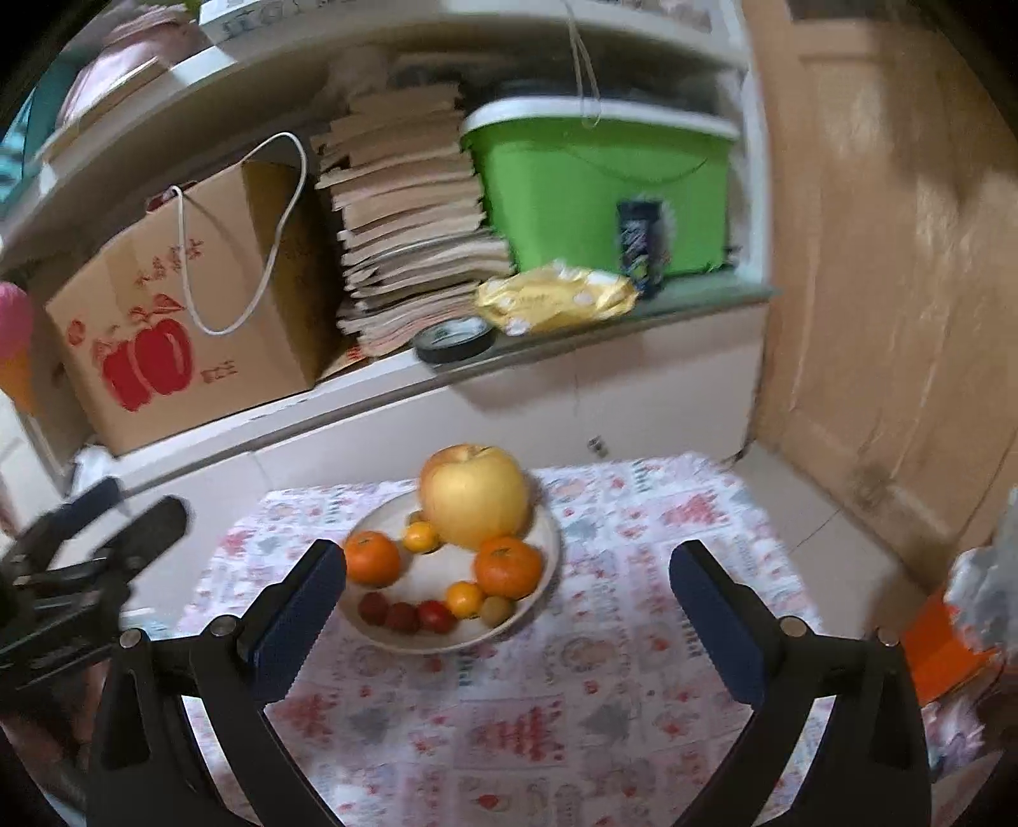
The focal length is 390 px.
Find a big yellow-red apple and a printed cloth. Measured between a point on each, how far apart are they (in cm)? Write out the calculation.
Big yellow-red apple: pixel (474, 493), depth ≈ 29.5 cm
Printed cloth: pixel (573, 700), depth ≈ 21.1 cm
Offset in the image plane ≈ 14.7 cm
Depth offset = 29.5 - 21.1 = 8.4 cm
Distance = sqrt(offset in the image plane^2 + depth offset^2) = sqrt(14.7^2 + 8.4^2) = 16.9 cm
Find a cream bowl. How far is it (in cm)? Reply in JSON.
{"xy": [548, 560], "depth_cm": 29.2}
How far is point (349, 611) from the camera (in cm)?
27.4
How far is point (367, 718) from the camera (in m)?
0.210
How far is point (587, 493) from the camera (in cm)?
37.1
